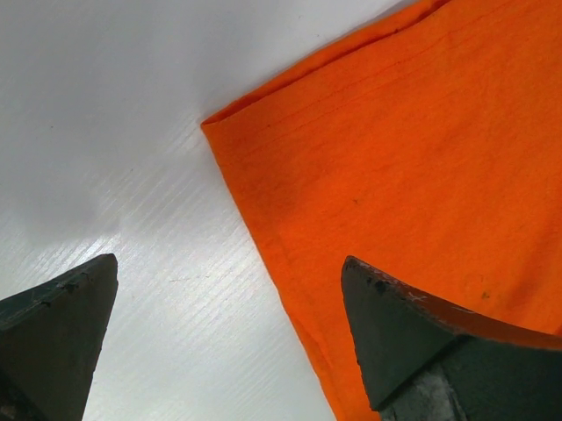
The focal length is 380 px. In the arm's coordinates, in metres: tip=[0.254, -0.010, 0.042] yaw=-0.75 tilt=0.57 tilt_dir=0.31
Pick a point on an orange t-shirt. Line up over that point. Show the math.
Orange t-shirt: pixel (428, 158)
Where the gripper would land: (198, 219)
Offset right in the picture: about 0.127 m
Offset up in the picture: about 0.022 m
Picture right, in the arm's axes = (cos(yaw), sin(yaw)) = (cos(-0.75), sin(-0.75)) = (0.732, -0.682)
Picture up, in the arm's axes = (-sin(yaw), cos(yaw)) = (0.682, 0.732)
Move = offset right * picture right + offset up * picture up = 0.127 * (0.732, -0.682) + 0.022 * (0.682, 0.732) = (0.108, -0.071) m
Target = tip + move = (0.254, -0.010) + (0.108, -0.071) = (0.362, -0.081) m
Distance to move = sqrt(0.108^2 + (-0.071)^2) = 0.129 m
Lined up before moving (within 0.02 m)? 0.129 >= 0.02, so no
